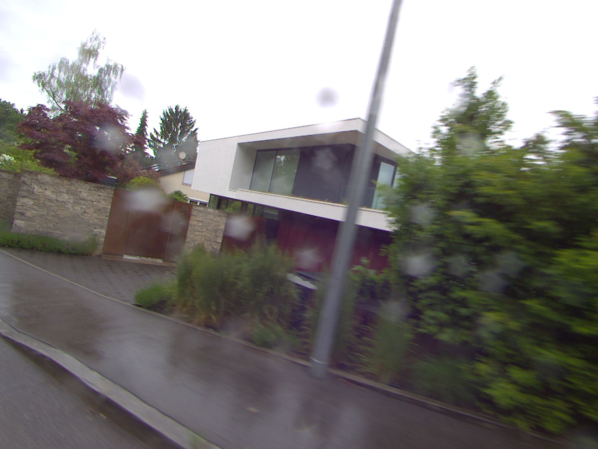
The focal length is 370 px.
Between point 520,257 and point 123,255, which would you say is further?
point 123,255

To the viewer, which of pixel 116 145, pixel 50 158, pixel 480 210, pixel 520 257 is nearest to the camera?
pixel 520 257

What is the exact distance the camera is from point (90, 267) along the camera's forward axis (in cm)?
915

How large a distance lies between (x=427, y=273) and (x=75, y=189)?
419 inches

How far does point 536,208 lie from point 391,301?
8.76 feet

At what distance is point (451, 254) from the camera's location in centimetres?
363

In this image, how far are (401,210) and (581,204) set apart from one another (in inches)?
76.8

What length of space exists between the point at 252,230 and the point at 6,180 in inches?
328

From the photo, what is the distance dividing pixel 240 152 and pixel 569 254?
20.4 m

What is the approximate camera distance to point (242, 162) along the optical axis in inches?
874

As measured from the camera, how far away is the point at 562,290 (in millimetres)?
2554

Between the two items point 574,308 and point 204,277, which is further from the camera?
point 204,277

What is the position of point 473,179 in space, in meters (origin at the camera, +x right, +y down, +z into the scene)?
(1.74, -0.43, 3.56)

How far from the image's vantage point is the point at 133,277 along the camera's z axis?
29.5ft

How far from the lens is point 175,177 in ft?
128

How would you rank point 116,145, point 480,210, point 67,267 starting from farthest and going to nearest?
1. point 116,145
2. point 67,267
3. point 480,210

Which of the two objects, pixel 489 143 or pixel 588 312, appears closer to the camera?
pixel 588 312

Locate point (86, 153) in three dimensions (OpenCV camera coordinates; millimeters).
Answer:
(-6576, -2094, 11994)

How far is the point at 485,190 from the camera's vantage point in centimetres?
347

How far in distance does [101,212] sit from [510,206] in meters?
11.6

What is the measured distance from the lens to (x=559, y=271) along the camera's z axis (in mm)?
2715

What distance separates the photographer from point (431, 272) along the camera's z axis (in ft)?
12.8

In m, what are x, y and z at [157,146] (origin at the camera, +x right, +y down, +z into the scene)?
(-20.49, -10.96, 55.65)
